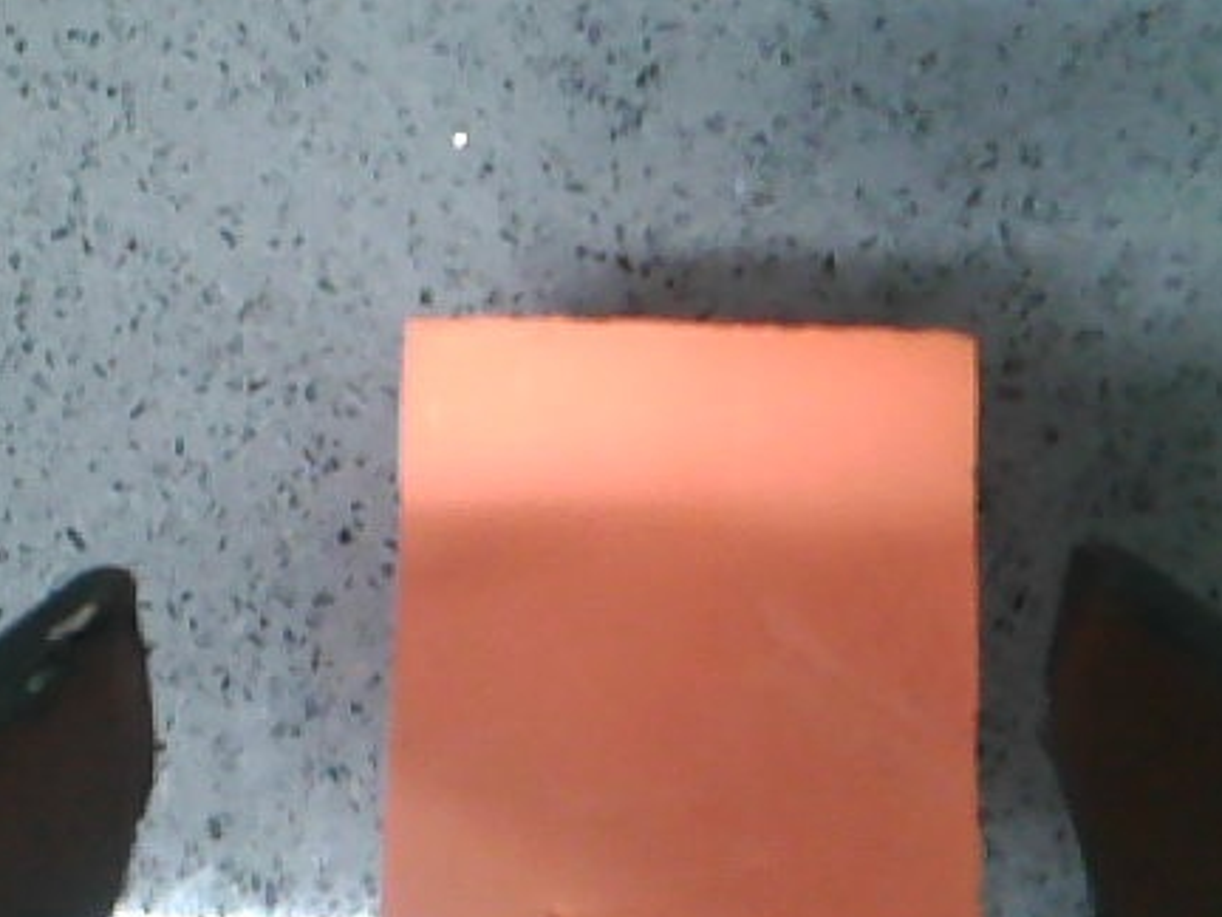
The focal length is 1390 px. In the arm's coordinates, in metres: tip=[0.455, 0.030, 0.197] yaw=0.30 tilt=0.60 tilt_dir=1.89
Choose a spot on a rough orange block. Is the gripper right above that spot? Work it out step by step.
Rough orange block: pixel (683, 680)
Going straight down, the gripper lands at: (633, 658)
Error right in the picture ≈ 0.006 m
Error up in the picture ≈ -0.002 m
Picture right, in the arm's axes = (cos(yaw), sin(yaw)) = (cos(0.30), sin(0.30)) = (0.955, 0.296)
Picture up, in the arm's axes = (-sin(yaw), cos(yaw)) = (-0.296, 0.955)
Move = error right × picture right + error up × picture up = 0.006 × (0.955, 0.296) + (-0.002) × (-0.296, 0.955) = (0.006, 0.000) m
Target = tip + move = (0.455, 0.030) + (0.006, 0.000) = (0.461, 0.030) m
Distance to move = √(0.006² + 0.000²) = 0.006 m
Lined up (within 0.02 m)? 0.006 < 0.02, so yes
